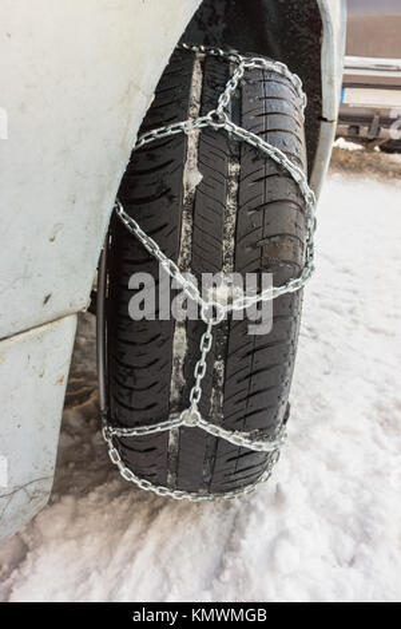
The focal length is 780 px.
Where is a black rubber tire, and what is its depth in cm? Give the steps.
Position in the image: (251, 252)
Edge pixels: (187, 489), (227, 67)
Span in the image = sqrt((227 - 187)^2 + (489 - 67)^2) = 424 px
True span: about 54.0 cm
Distance from the camera = focal length * true span / span in the image = 780 * 54.0 / 424 = 99.3 cm
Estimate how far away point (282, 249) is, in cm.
98.5
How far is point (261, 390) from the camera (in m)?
1.009
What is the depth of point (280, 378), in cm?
102.2
